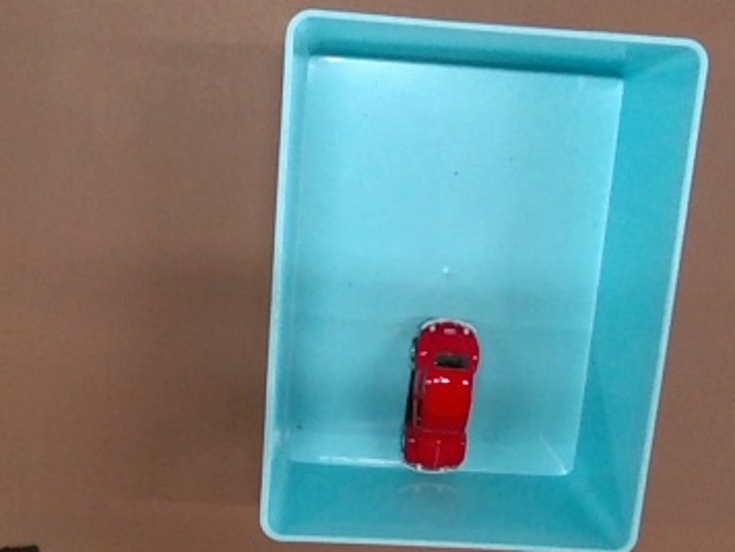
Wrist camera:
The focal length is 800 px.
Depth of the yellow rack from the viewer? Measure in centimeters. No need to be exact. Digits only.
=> Not in view.
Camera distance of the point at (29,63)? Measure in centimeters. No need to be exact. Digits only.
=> 53
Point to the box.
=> (641,280)
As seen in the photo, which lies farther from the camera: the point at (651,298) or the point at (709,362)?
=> point at (709,362)
